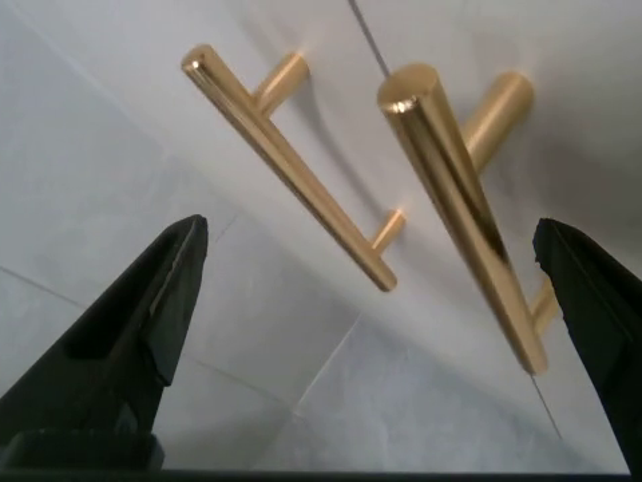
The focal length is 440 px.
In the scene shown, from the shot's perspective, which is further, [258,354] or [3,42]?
[258,354]

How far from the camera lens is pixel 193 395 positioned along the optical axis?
0.745 meters

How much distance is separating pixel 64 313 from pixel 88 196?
6.34 inches

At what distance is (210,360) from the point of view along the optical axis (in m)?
0.737

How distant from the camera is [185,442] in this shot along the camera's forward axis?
77.7 cm

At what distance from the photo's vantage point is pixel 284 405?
0.878m

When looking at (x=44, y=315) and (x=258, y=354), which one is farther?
(x=258, y=354)

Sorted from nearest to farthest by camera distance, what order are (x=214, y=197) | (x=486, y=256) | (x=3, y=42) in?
(x=486, y=256) < (x=3, y=42) < (x=214, y=197)

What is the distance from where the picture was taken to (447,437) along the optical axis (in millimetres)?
695

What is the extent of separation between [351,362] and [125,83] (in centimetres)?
61.8

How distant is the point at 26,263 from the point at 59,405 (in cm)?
54.3

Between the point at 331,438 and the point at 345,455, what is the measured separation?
4.4 centimetres

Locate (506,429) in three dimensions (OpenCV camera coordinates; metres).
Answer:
(0.282, 0.287, 0.656)

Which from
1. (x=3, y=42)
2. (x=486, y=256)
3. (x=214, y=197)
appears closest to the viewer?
(x=486, y=256)

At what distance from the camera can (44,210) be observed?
51.4cm

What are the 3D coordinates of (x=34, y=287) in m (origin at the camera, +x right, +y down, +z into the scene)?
(-0.344, 0.055, 0.543)

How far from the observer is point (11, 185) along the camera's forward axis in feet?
1.600

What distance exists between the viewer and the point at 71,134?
0.501 meters

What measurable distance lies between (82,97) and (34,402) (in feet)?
1.669

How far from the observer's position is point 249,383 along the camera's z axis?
31.86 inches

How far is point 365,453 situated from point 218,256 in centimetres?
42.1

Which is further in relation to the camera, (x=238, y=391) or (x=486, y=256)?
(x=238, y=391)

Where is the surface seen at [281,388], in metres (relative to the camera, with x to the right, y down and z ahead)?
(-0.077, 0.289, 0.866)
